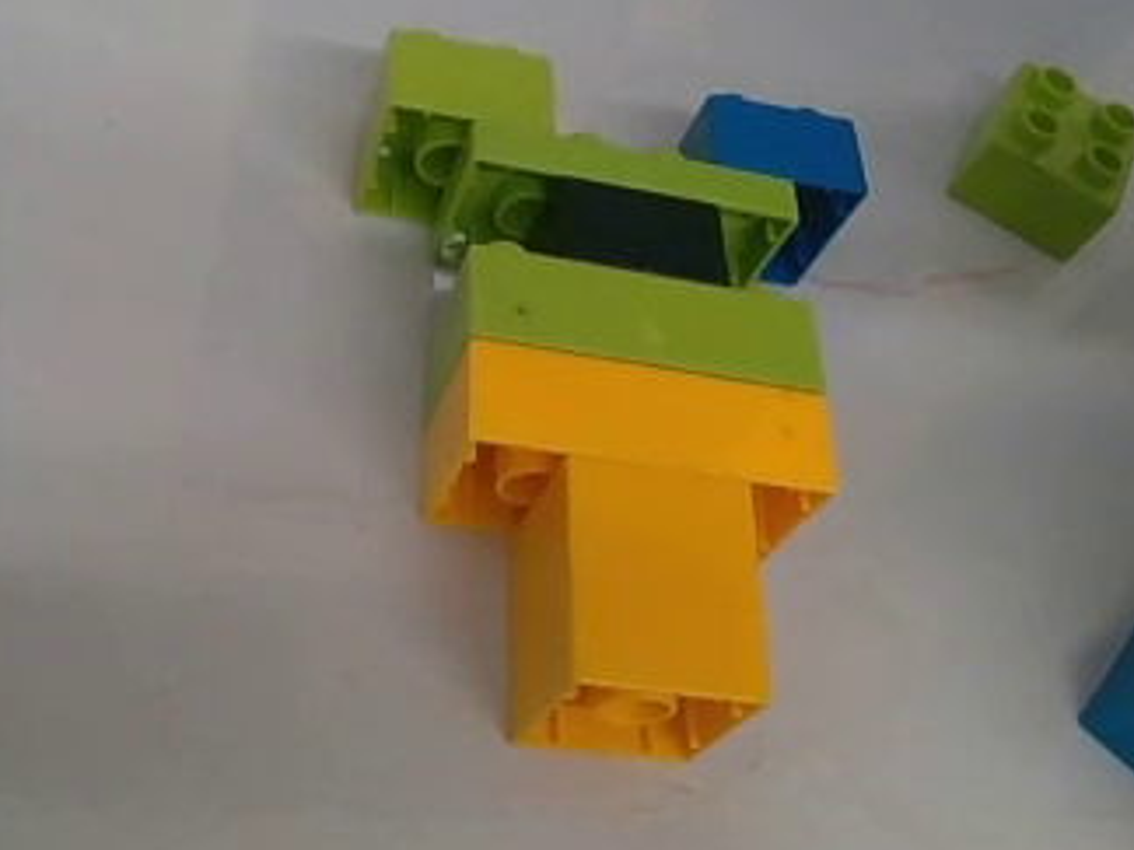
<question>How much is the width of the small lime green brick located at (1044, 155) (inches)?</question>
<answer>1.3 inches</answer>
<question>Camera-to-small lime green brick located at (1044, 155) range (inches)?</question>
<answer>11.8 inches</answer>
